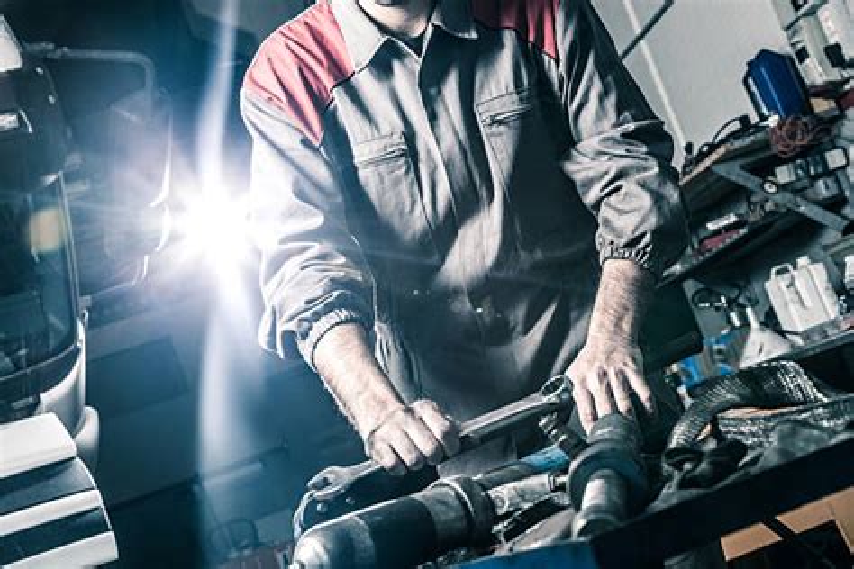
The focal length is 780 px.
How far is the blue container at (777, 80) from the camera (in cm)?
248.8
